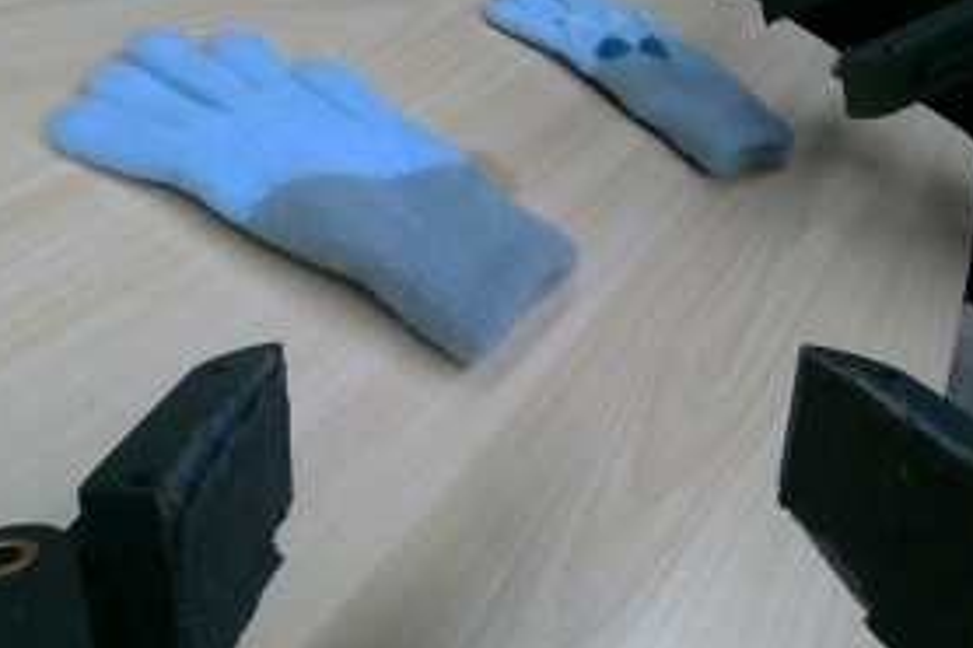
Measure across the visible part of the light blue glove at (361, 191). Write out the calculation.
True span ≈ 13.2 cm
Edge pixels: (112, 63), (547, 288)
Span in pixels = √((547 - 112)² + (288 - 63)²) = 490 px
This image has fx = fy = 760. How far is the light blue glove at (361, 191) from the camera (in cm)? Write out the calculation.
Distance = focal length × true span / span in pixels = 760 × 13.2 / 490 = 20.5 cm
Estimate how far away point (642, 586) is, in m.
0.164
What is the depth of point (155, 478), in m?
0.065
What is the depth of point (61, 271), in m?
0.165
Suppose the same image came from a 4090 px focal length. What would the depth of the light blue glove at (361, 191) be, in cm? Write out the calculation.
Distance = focal length × true span / span in pixels = 4090 × 13.2 / 490 = 110.2 cm
